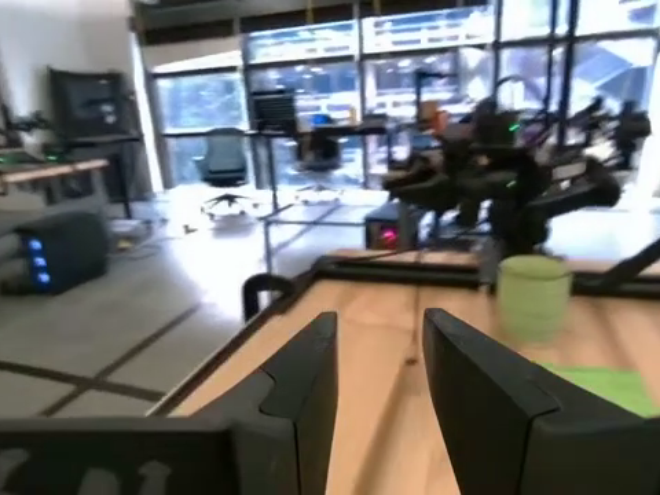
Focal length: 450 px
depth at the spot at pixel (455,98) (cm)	387
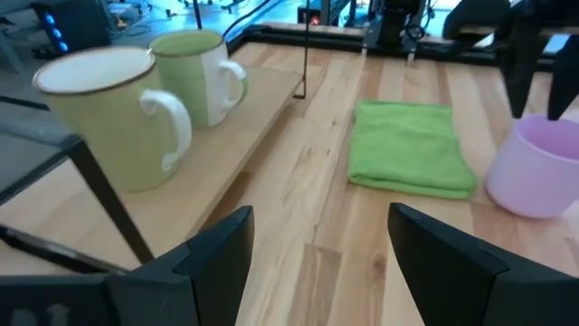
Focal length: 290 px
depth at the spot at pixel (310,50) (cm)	74
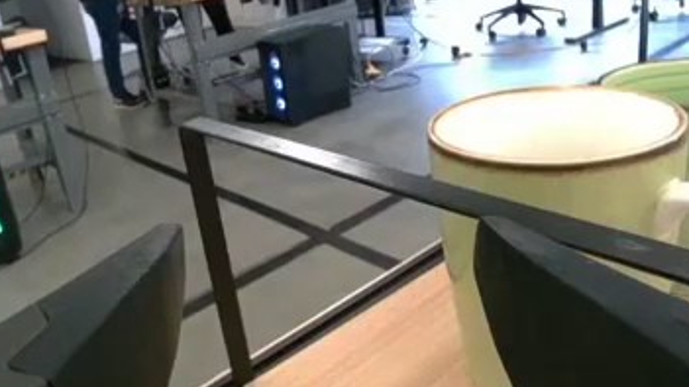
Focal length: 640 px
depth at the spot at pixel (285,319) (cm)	186
